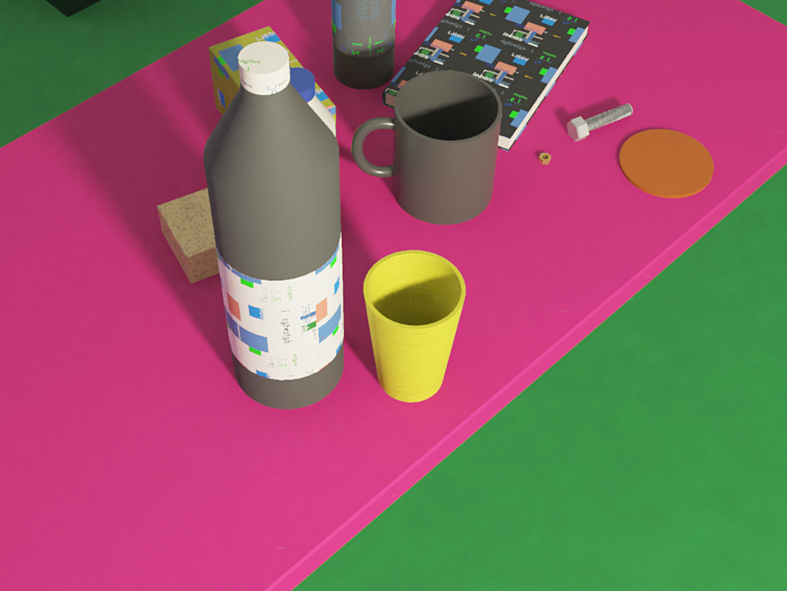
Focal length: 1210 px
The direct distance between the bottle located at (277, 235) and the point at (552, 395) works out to one thousand one hundred eighty-two millimetres.
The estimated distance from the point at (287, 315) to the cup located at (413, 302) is one hundred twenty-five millimetres.
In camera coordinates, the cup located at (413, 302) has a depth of nine hundred thirty-five millimetres.
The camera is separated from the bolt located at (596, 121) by one thousand one hundred thirty millimetres.
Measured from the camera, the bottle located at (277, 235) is seven hundred eighty-two millimetres away.
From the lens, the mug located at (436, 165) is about one thousand eight millimetres away.
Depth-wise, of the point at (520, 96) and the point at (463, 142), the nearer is the point at (463, 142).
